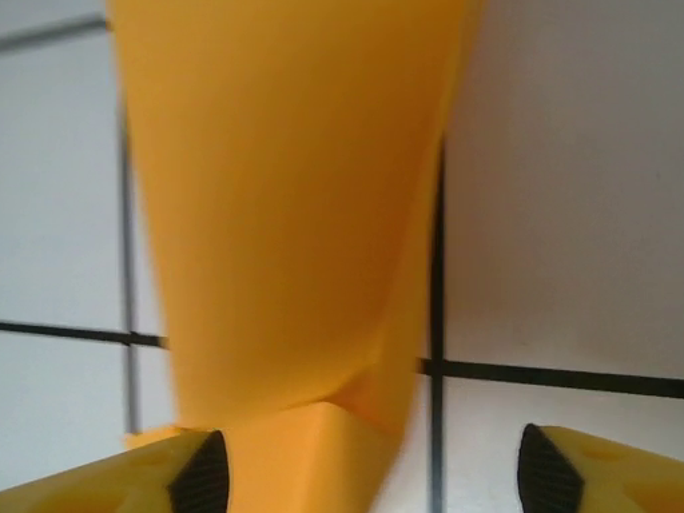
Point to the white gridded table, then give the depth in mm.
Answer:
(601,177), 110 mm

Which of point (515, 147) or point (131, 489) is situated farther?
point (515, 147)

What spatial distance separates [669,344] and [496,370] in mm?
36

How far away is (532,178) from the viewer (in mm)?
116

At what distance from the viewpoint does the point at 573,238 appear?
4.45 inches

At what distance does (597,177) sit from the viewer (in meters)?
0.11

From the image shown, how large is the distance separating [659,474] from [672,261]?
0.172ft

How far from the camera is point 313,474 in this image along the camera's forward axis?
0.14 metres

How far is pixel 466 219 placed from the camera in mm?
123

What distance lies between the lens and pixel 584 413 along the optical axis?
0.11 m

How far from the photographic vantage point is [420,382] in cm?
12.9

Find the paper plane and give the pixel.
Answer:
(282,203)

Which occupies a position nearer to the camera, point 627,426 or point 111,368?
point 627,426

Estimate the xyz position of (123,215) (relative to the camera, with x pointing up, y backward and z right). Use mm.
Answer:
(13, -169, -69)

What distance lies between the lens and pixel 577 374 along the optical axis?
11.4 cm

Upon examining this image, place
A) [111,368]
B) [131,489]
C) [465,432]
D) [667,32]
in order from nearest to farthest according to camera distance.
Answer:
[131,489] → [667,32] → [465,432] → [111,368]

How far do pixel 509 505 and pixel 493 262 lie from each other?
5.7 centimetres

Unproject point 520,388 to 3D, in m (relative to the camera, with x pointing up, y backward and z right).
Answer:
(-0.030, -0.119, 0.041)

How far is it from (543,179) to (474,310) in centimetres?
3.3
